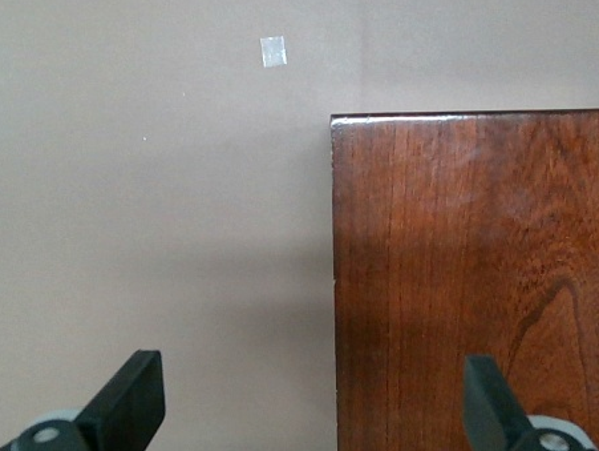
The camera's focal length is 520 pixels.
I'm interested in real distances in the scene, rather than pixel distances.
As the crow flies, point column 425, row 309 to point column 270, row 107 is 28.6cm.
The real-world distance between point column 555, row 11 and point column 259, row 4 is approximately 30.4cm.
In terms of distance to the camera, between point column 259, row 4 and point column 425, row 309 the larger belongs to point column 259, row 4.
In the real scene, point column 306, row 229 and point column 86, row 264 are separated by 24.6cm, point to point.
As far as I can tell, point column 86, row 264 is 57.8cm from the camera.
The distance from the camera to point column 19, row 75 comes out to 54.6cm.
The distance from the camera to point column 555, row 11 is 50.7cm.
